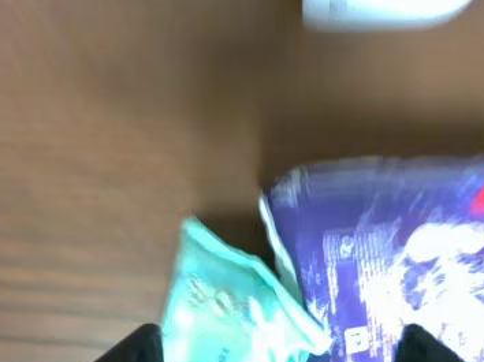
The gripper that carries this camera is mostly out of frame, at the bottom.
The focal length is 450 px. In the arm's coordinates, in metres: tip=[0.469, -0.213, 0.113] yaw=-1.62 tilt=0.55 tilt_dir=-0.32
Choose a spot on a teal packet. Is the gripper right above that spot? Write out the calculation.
Teal packet: pixel (241, 335)
Where the gripper would land: (239, 287)
Error right in the picture: about 0.001 m
Error up in the picture: about -0.018 m
Picture right, in the arm's axes = (cos(yaw), sin(yaw)) = (cos(-1.62), sin(-1.62)) = (-0.049, -0.999)
Picture up, in the arm's axes = (-sin(yaw), cos(yaw)) = (0.999, -0.049)
Move = error right * picture right + error up * picture up = 0.001 * (-0.049, -0.999) + (-0.018) * (0.999, -0.049) = (-0.018, 0.000) m
Target = tip + move = (0.469, -0.213) + (-0.018, 0.000) = (0.451, -0.213) m
Length of the move = sqrt((-0.018)^2 + 0.000^2) = 0.018 m
Lined up (within 0.02 m)? 0.018 < 0.02, so yes
